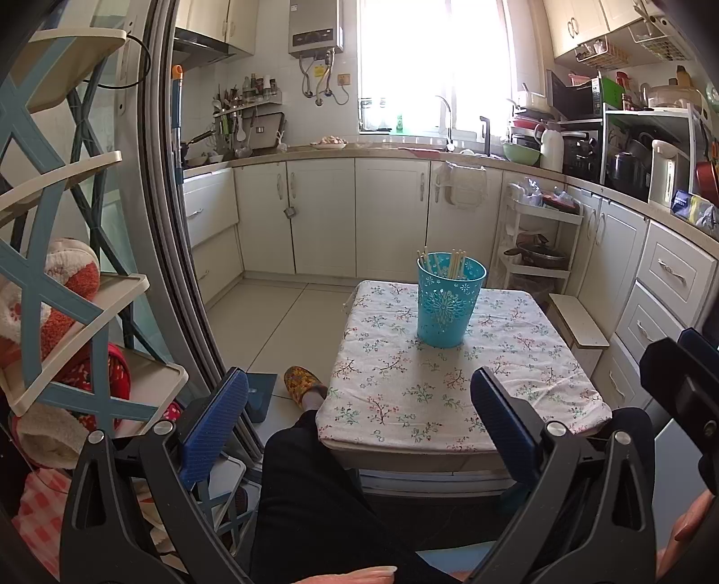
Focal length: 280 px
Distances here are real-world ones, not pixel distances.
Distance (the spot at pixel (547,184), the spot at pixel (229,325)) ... 5.9ft.
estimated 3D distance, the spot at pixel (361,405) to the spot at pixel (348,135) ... 5.8ft.
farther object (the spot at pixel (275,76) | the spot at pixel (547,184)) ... The spot at pixel (275,76).
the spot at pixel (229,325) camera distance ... 4.3ft.
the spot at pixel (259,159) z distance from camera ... 4.3ft.
